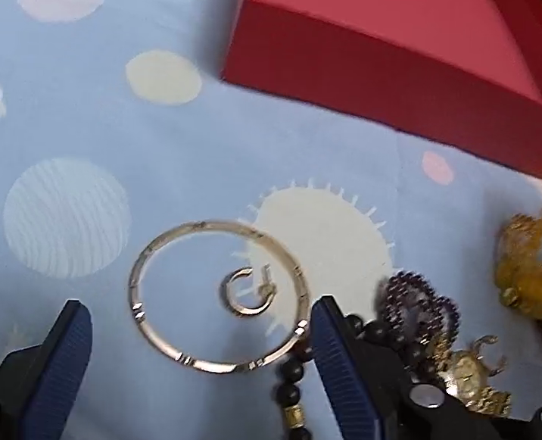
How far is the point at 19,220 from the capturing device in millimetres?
143

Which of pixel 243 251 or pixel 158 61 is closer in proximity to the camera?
pixel 243 251

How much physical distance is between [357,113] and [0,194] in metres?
0.16

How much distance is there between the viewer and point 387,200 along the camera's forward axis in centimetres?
19.9

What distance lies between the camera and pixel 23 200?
0.15 m

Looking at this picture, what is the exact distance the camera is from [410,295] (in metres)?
0.17

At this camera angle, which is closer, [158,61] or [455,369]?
[455,369]

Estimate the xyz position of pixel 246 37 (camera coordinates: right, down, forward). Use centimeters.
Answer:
(-0.9, -7.4, 17.9)

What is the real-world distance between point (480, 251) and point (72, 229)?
0.17 metres

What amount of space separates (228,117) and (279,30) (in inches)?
1.69

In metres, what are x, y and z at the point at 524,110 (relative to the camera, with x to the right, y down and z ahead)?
(0.127, -0.050, 0.201)

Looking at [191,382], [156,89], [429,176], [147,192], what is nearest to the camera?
[191,382]

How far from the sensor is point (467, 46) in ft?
0.97

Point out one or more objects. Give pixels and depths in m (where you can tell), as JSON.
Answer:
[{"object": "small gold hoop earring", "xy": [247, 289]}, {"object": "gold watch", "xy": [469, 369], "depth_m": 0.160}]

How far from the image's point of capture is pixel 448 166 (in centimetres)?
22.3

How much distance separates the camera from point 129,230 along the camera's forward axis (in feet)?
0.51

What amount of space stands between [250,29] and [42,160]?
9.6cm

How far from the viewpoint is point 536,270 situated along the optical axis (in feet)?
0.61
